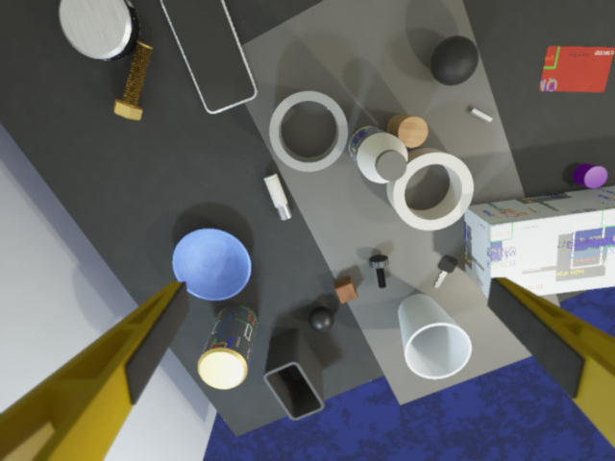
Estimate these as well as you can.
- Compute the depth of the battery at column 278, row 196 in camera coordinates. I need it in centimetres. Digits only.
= 54.9
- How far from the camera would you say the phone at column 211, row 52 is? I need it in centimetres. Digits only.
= 49.8
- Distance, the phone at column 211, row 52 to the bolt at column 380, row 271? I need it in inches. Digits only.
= 14.9
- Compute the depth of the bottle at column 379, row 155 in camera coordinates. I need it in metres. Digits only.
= 0.396
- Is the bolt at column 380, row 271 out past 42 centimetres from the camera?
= yes
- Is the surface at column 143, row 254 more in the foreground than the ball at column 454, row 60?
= no
